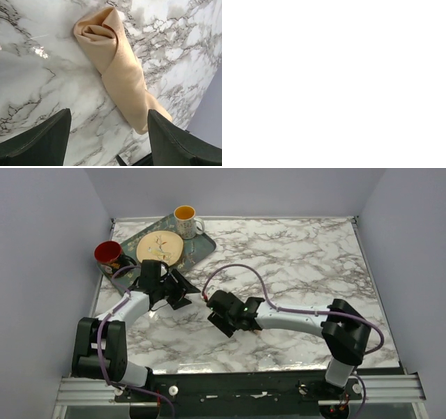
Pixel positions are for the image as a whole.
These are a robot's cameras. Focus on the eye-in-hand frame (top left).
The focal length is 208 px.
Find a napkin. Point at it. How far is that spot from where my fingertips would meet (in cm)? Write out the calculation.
Where the fingertips would meet: pixel (108, 113), depth ≈ 14.9 cm
Napkin: pixel (118, 66), depth ≈ 21.3 cm
Forward = object depth − fingertip depth = 21.3 − 14.9 = 6.4 cm
Right of the fingertips ≈ 0.8 cm
Down from the fingertips ≈ -4.0 cm
Distance = √(forward² + right² + down²) = √(6.4² + 0.8² + (-4.0)²) = 7.6 cm
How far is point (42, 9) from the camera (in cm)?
15.7
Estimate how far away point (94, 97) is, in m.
0.261
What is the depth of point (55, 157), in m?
0.113
